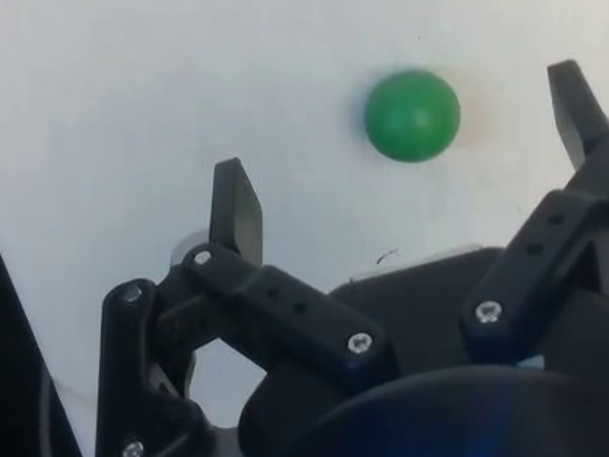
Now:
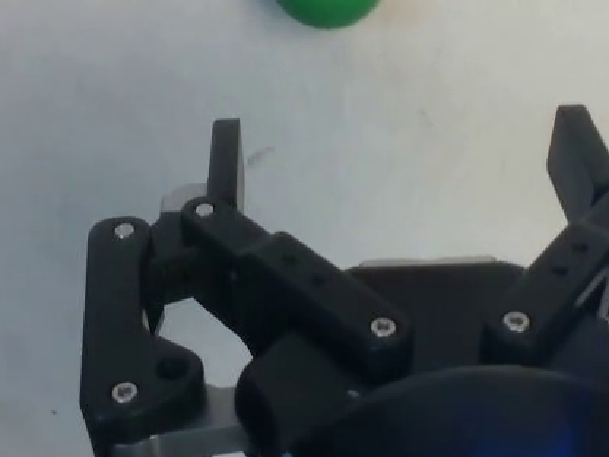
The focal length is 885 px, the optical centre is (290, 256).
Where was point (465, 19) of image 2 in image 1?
[540, 135]
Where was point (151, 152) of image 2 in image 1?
[298, 262]
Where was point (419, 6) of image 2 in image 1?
[499, 130]
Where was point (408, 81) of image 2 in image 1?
[500, 188]
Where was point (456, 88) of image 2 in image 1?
[544, 189]
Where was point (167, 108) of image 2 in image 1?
[306, 228]
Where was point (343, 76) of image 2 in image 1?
[445, 190]
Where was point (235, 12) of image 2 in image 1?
[349, 151]
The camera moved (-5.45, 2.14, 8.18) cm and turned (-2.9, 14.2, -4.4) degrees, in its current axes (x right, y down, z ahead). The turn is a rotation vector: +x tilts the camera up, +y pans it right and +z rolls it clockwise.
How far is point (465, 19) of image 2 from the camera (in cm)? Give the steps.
In image 1: (540, 135)
Lens distortion: small
Without the rotation = (540, 135) rotated by (2.9, -14.2, 4.4) degrees = (325, 105)
Disparity in x = 325 - 465 = -140 px
Pixels from centre = 325 - 290 = 35 px
Depth = (focal length · move right - pixels from centre · move ahead) / disparity = (885 · (-5.45) - 35 · 8.18) / (-140) = (-4823.25 - 286.3) / (-140) = -5109.55 / (-140) = 36.5 cm
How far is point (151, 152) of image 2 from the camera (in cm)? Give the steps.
In image 1: (298, 262)
Lens distortion: small
Without the rotation = (298, 262) rotated by (2.9, -14.2, 4.4) degrees = (76, 208)
Disparity in x = 76 - 151 = -75 px
Pixels from centre = 76 - 290 = -214 px
Depth = (focal length · move right - pixels from centre · move ahead) / disparity = (885 · (-5.45) - (-214) · 8.18) / (-75) = (-4823.25 - (-1750.52)) / (-75) = -3072.73 / (-75) = 41.0 cm
